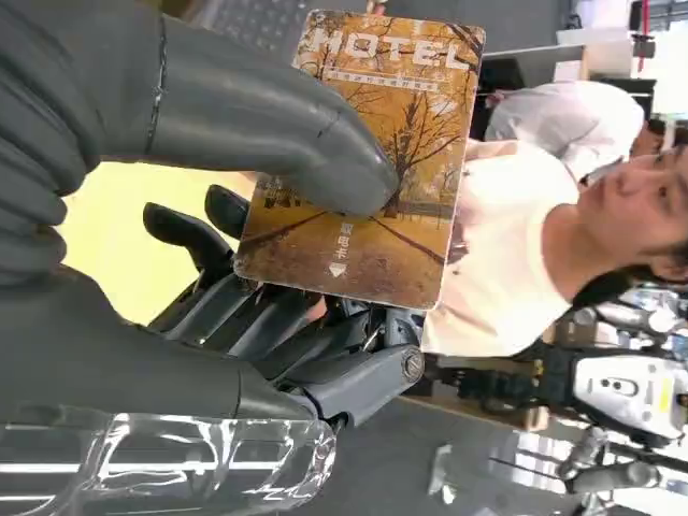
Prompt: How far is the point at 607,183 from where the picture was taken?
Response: Close to 612mm.

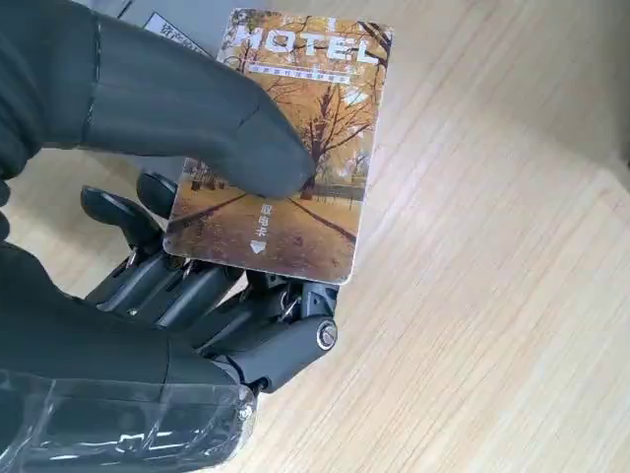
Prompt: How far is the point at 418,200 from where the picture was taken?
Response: Close to 232mm.

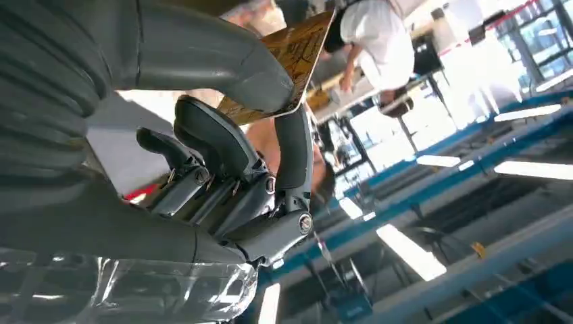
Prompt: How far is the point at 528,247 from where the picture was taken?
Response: Close to 2107mm.

